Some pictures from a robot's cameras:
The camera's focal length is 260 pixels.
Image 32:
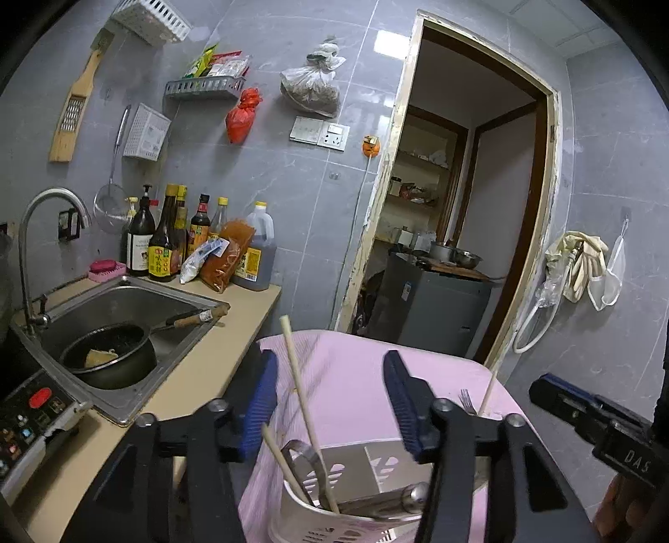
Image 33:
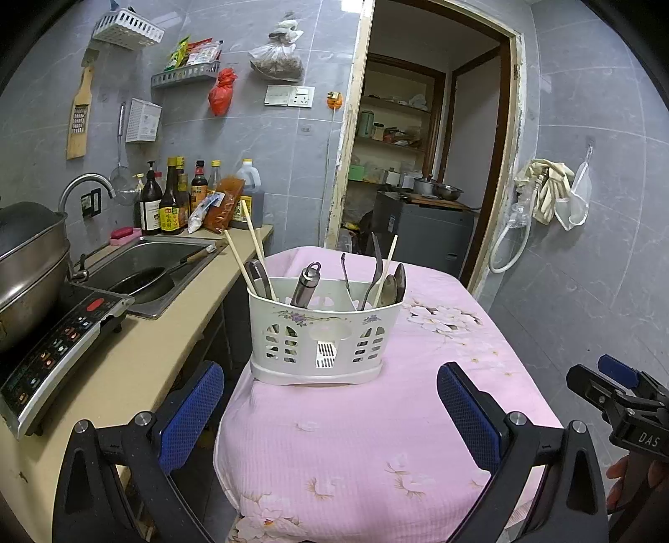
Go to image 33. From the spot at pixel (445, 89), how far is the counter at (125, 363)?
101.9 in

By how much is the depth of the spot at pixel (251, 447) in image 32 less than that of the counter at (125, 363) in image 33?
8.0 in

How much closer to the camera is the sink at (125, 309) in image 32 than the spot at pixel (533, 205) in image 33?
8.4 in

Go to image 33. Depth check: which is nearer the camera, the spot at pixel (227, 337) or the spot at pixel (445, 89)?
the spot at pixel (227, 337)

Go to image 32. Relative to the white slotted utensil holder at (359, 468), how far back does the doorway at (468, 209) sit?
60.9 in

